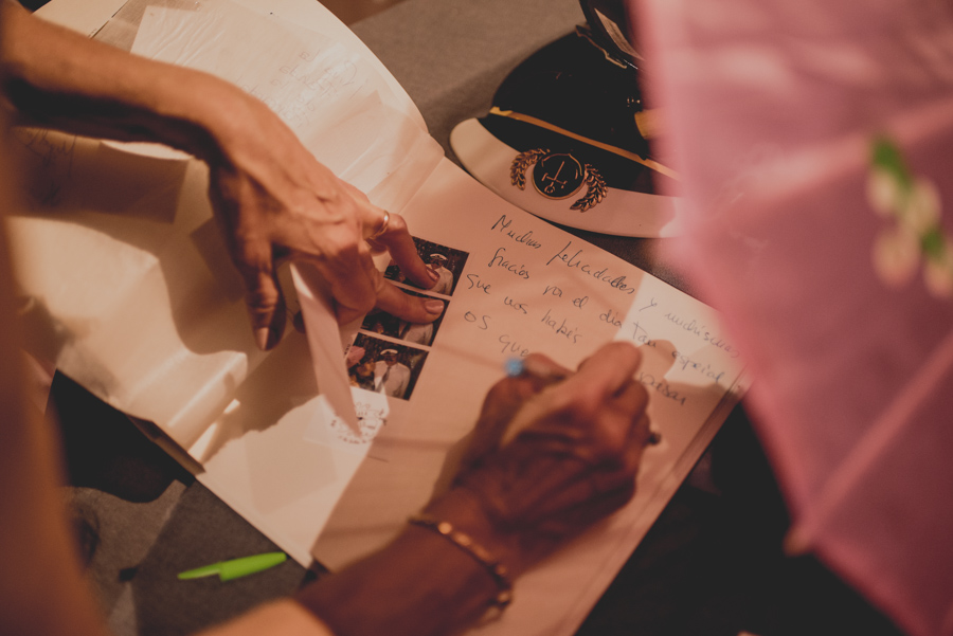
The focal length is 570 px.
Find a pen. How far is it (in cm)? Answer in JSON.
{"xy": [552, 378], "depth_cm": 38.2}
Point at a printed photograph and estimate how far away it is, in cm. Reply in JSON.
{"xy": [403, 326], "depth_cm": 45.1}
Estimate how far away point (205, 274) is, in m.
0.40
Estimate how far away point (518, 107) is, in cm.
53.3
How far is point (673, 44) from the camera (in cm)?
19.0
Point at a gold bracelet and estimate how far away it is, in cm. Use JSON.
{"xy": [472, 552], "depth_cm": 33.4}
